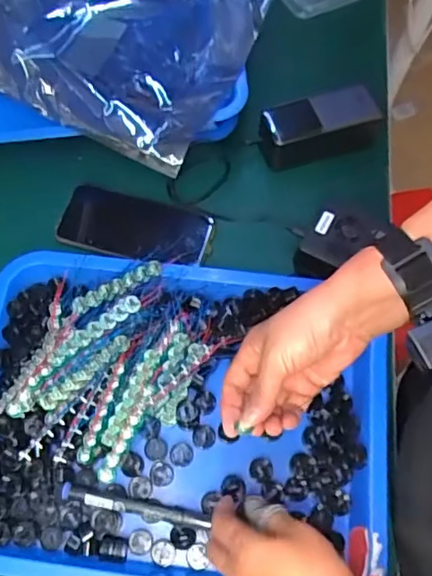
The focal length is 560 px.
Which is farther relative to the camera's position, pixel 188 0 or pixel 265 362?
pixel 188 0

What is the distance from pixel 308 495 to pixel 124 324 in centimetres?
22.6

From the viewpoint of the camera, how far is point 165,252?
0.572 meters

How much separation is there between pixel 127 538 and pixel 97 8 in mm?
522

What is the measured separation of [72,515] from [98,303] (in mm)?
192

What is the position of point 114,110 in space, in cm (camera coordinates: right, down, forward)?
(-10.3, -17.7, 57.1)

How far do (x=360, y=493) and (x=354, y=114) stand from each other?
0.395m

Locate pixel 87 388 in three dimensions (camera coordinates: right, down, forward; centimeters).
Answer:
(-11.8, 9.3, 49.9)

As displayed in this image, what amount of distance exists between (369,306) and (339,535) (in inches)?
8.31

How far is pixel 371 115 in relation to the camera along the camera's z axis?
0.628m

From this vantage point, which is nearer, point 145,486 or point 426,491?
point 426,491

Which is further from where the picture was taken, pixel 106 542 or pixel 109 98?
pixel 109 98

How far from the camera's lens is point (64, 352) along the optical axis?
49.0cm

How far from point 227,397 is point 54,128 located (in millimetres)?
338

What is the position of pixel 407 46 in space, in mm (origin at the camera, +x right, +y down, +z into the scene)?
(328, -414, 1012)

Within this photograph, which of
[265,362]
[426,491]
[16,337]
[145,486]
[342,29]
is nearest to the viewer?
[426,491]

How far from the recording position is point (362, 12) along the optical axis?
834mm

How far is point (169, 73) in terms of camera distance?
0.619m

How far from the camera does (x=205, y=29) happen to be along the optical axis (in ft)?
2.026

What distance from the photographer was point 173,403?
513 mm

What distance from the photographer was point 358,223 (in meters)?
0.576

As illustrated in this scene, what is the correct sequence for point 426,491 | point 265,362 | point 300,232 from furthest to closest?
1. point 300,232
2. point 265,362
3. point 426,491

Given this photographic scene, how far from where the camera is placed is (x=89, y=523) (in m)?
0.470
